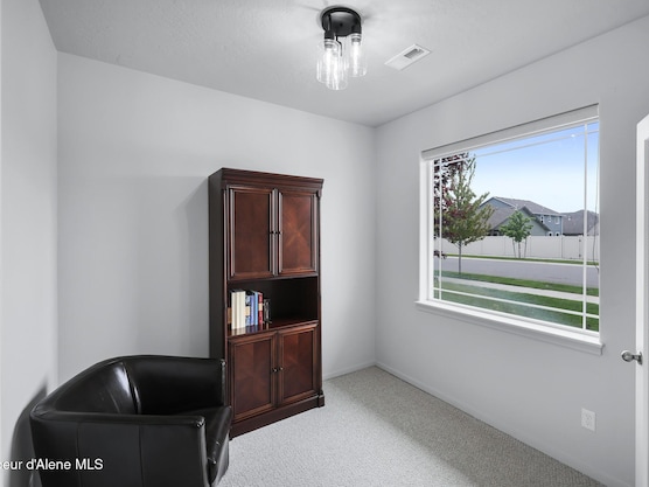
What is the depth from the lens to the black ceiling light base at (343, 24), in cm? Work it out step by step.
Opposite edges: (319, 21), (361, 21)
True span across the view ≈ 22.9 cm
Span in the image = 361 - 319 = 42 px
Focal length ≈ 340 px
Distance from the camera = focal length * true span / span in the image = 340 * 22.9 / 42 = 185.4 cm
